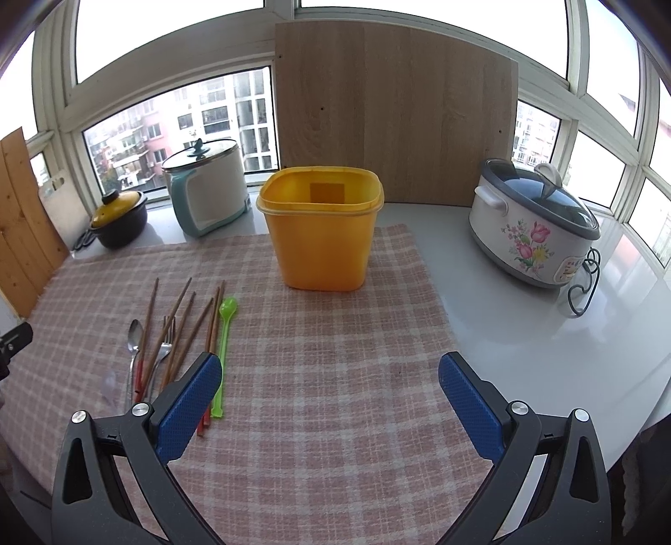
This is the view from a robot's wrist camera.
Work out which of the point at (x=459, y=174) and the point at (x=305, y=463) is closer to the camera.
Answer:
The nearer one is the point at (x=305, y=463).
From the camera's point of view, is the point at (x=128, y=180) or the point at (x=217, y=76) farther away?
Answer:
I'd go with the point at (x=128, y=180).
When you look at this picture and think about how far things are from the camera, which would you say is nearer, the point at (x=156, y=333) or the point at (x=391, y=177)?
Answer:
The point at (x=156, y=333), I think.
